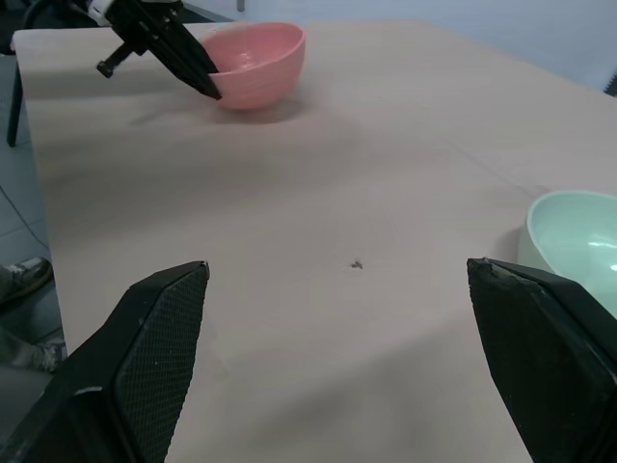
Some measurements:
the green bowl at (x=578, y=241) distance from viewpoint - 28 cm.
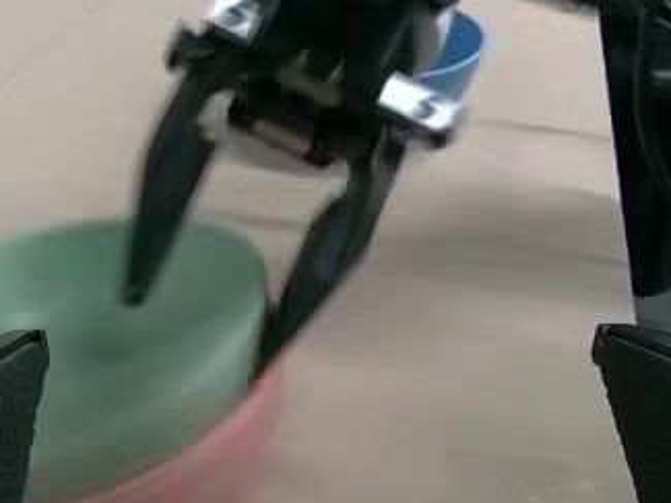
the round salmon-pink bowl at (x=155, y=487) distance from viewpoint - 20 cm.
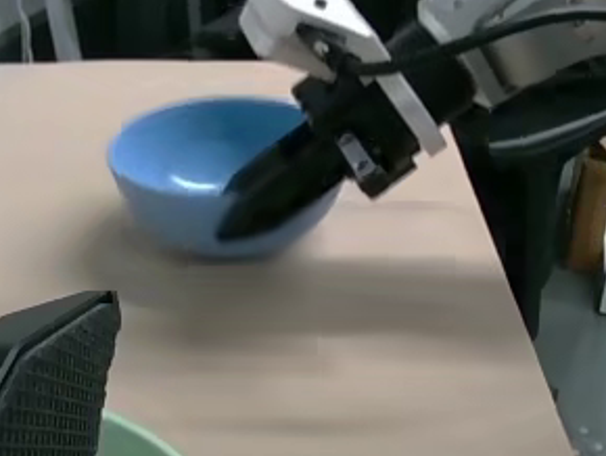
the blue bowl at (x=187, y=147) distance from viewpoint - 50 cm.
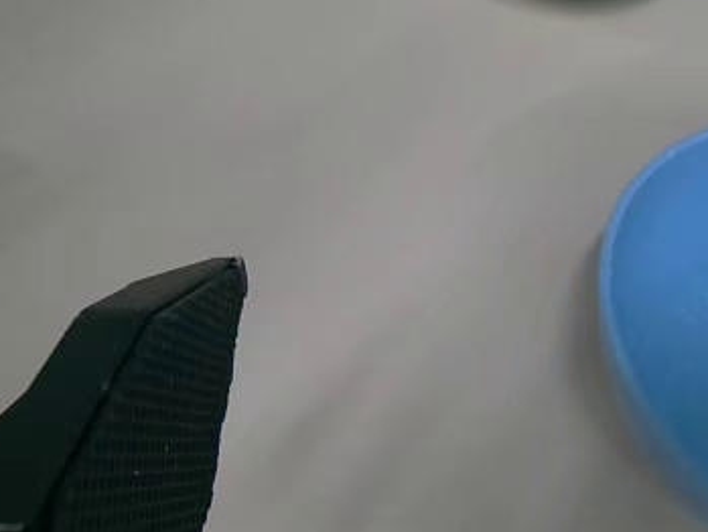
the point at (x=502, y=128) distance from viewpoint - 29 cm.
